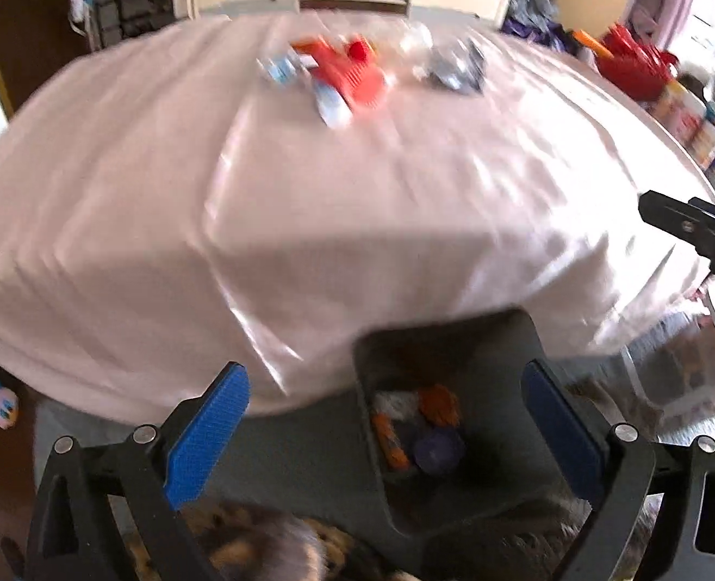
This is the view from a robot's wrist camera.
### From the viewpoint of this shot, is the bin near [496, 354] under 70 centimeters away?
yes

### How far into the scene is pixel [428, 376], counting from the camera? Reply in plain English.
The estimated depth of pixel [428, 376] from the camera is 47.0 centimeters.

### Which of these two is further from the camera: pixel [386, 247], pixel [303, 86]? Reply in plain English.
Depth comparison of pixel [386, 247] and pixel [303, 86]: the farther is pixel [303, 86].

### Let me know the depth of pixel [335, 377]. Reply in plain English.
Along the camera's viewing axis, pixel [335, 377] is 33.8 centimeters out.

